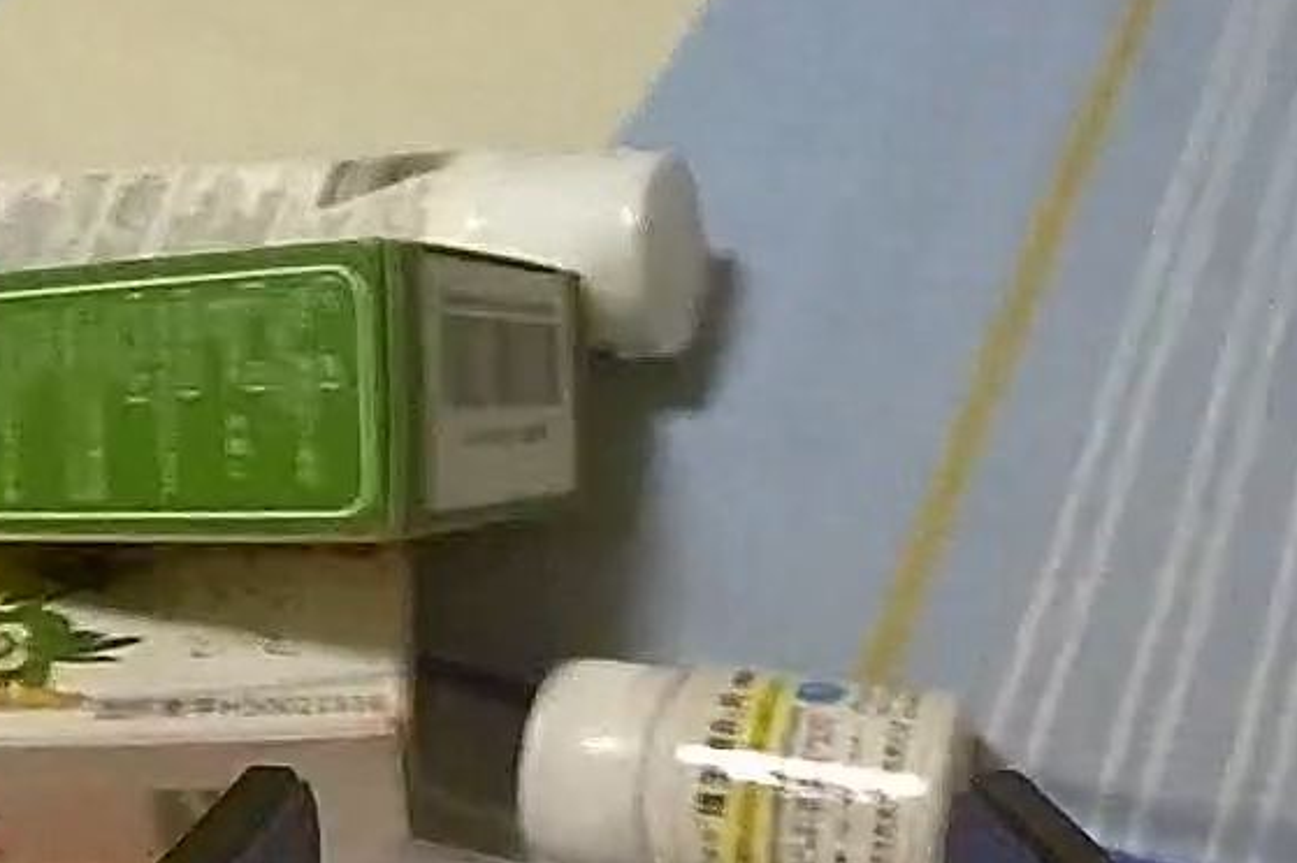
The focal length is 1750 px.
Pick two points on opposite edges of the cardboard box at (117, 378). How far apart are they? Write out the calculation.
Physical size ~ 3.0 cm
Opposite edges: (117, 263), (117, 537)
Size in pixels = 537 - 263 = 274 px
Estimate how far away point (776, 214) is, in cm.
26.0
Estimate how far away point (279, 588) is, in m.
0.204
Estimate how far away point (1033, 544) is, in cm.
21.9
